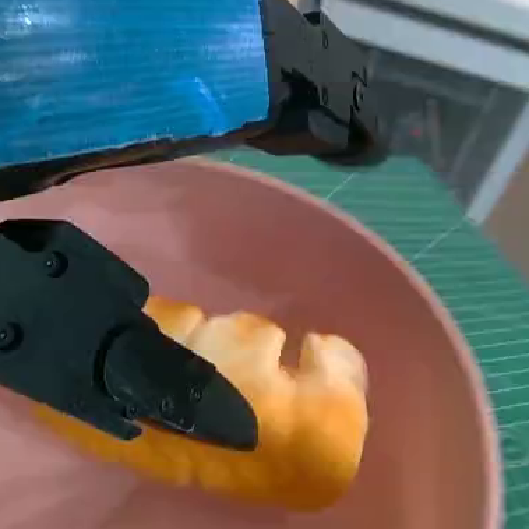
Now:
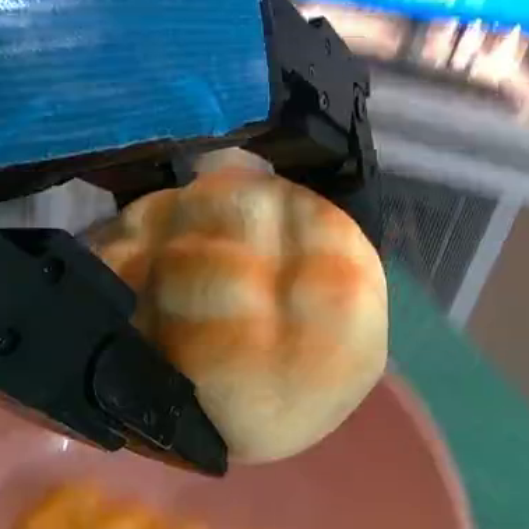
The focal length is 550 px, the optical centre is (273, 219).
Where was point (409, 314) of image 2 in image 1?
[434, 212]
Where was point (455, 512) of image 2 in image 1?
[478, 412]
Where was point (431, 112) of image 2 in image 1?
out of view
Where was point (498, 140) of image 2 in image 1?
out of view
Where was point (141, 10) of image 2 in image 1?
on the gripper
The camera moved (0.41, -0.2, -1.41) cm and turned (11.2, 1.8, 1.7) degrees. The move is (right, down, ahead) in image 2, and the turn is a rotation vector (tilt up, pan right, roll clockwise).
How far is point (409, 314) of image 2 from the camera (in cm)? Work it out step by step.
Same point in image 1: (434, 212)
Lens distortion: small
Corrected for the turn = (434, 212) rotated by (-11.2, -1.8, -1.7) degrees = (419, 316)
Disparity in x = 419 − 409 = 10 px
Pixels from centre = 419 − 273 = 146 px
Depth = (focal length × move right − pixels from centre × move ahead) / disparity = (550 × 0.41 − 146 × (-1.41)) / 10 = (225.5 − (-205.86)) / 10 = 431.36 / 10 = 43.1 cm
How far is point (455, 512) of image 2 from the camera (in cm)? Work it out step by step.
Same point in image 1: (478, 412)
Lens distortion: small
Corrected for the turn = (478, 412) rotated by (-11.2, -1.8, -1.7) degrees = (484, 533)
Disparity in x = 484 − 455 = 29 px
Pixels from centre = 484 − 273 = 211 px
Depth = (focal length × move right − pixels from centre × move ahead) / disparity = (550 × 0.41 − 211 × (-1.41)) / 29 = (225.5 − (-297.51)) / 29 = 523.01 / 29 = 18.0 cm
